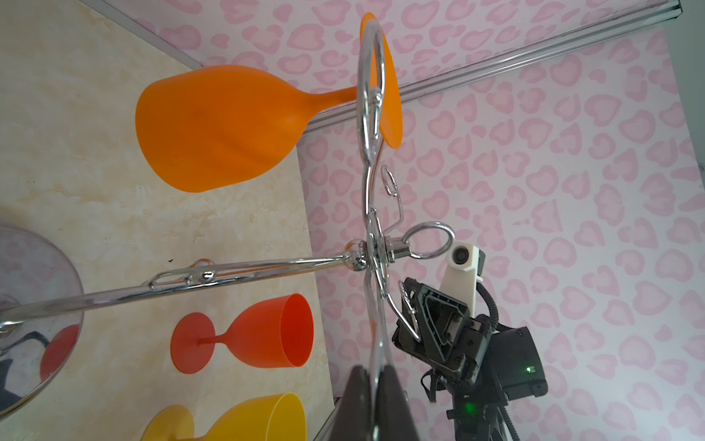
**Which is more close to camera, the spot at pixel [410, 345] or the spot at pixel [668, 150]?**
The spot at pixel [410, 345].

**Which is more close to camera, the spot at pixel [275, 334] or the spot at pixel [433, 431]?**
The spot at pixel [275, 334].

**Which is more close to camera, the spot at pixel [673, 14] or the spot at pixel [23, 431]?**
The spot at pixel [23, 431].

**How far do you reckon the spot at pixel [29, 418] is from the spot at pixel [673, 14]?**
119.2 centimetres.

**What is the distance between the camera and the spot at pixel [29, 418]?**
28.5 centimetres.

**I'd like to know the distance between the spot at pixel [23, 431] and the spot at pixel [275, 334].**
21.1 centimetres.

